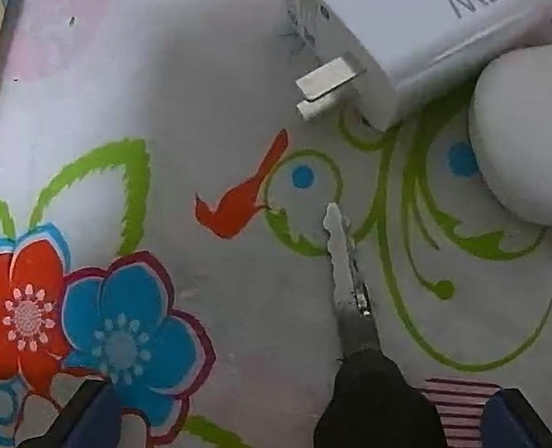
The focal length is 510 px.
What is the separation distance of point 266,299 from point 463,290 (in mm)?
48

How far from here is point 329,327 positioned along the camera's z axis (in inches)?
4.63

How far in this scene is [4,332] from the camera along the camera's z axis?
121mm

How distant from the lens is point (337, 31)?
11.0 centimetres

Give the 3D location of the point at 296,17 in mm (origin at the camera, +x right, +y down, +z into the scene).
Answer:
(5, -56, 129)

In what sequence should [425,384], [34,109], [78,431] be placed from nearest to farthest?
[78,431]
[425,384]
[34,109]

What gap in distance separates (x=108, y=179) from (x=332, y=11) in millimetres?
70

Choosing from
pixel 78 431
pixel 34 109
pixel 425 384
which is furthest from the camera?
pixel 34 109

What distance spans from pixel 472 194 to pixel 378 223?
0.086ft

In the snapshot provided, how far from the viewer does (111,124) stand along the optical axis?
131mm

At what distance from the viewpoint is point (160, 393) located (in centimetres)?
11.6

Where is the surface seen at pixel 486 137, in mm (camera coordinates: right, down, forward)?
(49, -21, 110)

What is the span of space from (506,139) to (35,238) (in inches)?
4.78

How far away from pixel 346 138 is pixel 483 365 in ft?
0.22

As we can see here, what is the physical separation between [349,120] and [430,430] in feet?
0.26

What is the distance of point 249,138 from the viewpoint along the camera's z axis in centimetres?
12.8

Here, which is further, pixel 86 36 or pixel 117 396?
pixel 86 36

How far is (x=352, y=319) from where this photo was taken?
11.8 cm

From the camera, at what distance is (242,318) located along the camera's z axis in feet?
0.39

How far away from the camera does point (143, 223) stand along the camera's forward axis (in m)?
0.12

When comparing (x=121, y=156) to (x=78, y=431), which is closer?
(x=78, y=431)

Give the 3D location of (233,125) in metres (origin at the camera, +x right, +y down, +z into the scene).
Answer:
(-0.011, -0.025, 0.129)

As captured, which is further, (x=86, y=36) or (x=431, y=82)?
(x=86, y=36)
